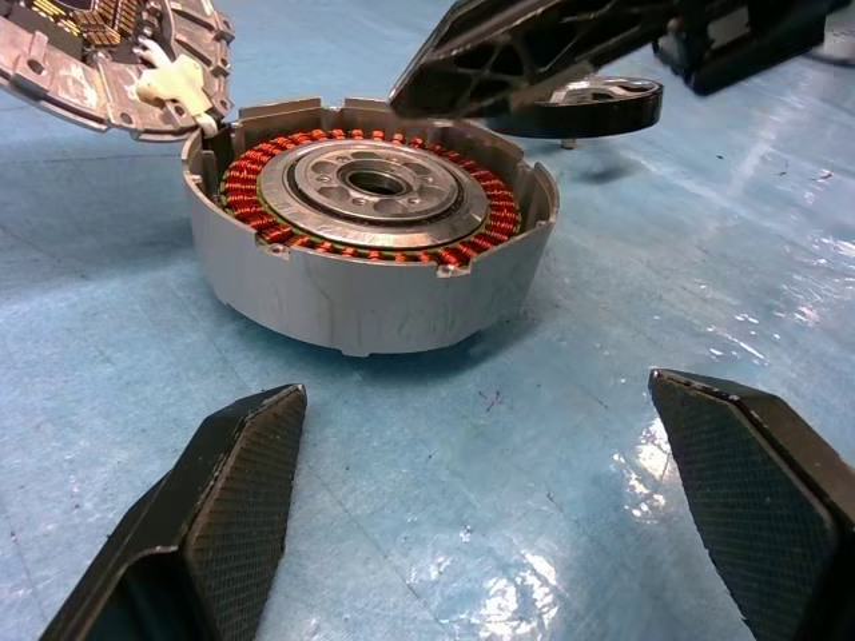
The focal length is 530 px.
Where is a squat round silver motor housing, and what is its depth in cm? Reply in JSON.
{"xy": [352, 306], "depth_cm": 11.1}
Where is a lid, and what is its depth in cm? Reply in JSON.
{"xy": [75, 56], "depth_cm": 11.4}
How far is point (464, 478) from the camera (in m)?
0.111
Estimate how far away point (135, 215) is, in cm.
16.0
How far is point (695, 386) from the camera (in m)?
0.089
